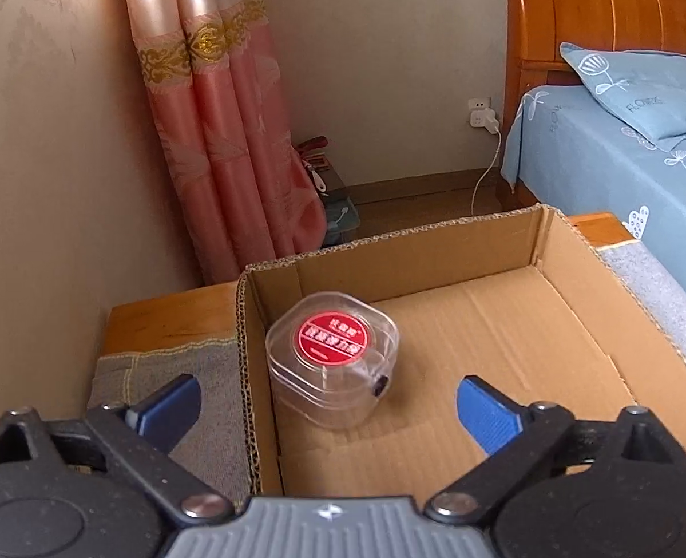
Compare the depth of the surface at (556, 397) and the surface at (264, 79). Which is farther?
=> surface at (264, 79)
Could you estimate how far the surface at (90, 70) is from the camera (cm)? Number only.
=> 38.7
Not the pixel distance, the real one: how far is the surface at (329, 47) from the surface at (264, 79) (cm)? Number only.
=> 37.7
